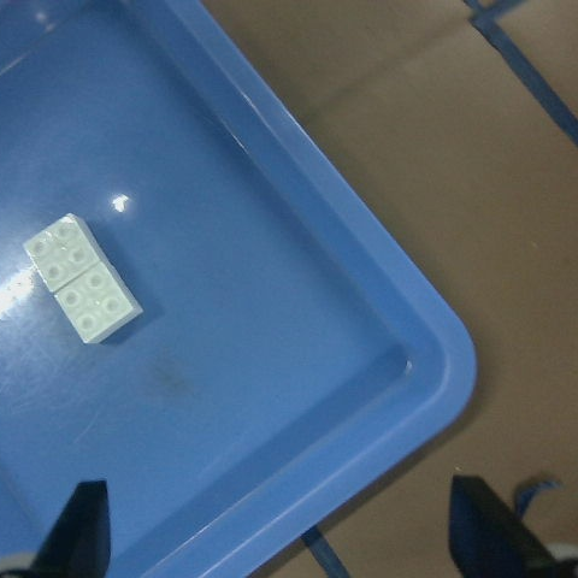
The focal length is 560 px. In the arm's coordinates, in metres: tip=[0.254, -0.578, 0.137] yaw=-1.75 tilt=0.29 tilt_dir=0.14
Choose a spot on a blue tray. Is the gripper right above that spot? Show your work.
Blue tray: pixel (293, 358)
Where the gripper would land: (284, 438)
Gap right in the picture ≈ 0.005 m
Gap up in the picture ≈ 0.043 m
Picture right, in the arm's axes = (cos(yaw), sin(yaw)) = (cos(-1.75), sin(-1.75)) = (-0.178, -0.984)
Picture up, in the arm's axes = (-sin(yaw), cos(yaw)) = (0.984, -0.178)
Move = gap right × picture right + gap up × picture up = 0.005 × (-0.178, -0.984) + 0.043 × (0.984, -0.178) = (0.041, -0.013) m
Target = tip + move = (0.254, -0.578) + (0.041, -0.013) = (0.295, -0.591) m
Length of the move = √(0.041² + (-0.013)²) = 0.043 m
Lined up (within 0.02 m)? 0.043 ≥ 0.02, so no
